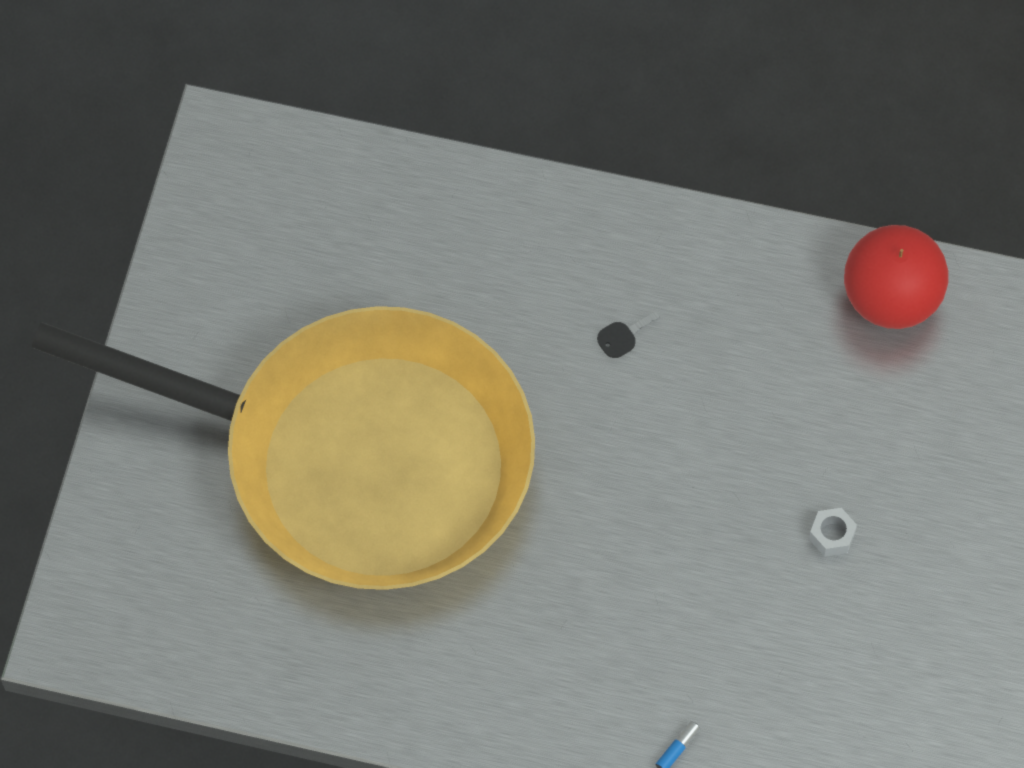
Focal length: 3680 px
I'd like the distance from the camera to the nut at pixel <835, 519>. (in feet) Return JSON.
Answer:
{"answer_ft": 9.5}
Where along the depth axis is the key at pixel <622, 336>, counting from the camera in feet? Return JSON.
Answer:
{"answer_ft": 9.7}
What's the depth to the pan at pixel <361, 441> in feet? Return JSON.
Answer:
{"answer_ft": 9.6}
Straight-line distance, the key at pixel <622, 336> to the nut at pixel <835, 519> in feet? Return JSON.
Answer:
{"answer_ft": 0.8}
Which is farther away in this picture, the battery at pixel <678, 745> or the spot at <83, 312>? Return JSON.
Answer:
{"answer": "spot at <83, 312>"}
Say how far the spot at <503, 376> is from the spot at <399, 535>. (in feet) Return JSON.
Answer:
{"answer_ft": 0.5}
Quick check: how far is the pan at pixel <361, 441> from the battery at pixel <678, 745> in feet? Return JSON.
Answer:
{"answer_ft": 1.2}
